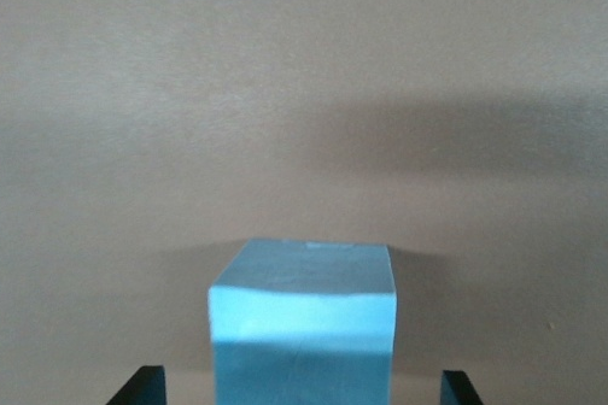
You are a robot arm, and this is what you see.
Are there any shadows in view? Yes, there are shadows on the surface.
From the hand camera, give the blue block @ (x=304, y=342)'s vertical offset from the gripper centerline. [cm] 2.6 cm up.
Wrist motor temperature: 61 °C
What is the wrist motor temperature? 61 °C.
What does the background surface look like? Plain, smooth and greyish-brown.
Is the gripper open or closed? Open.
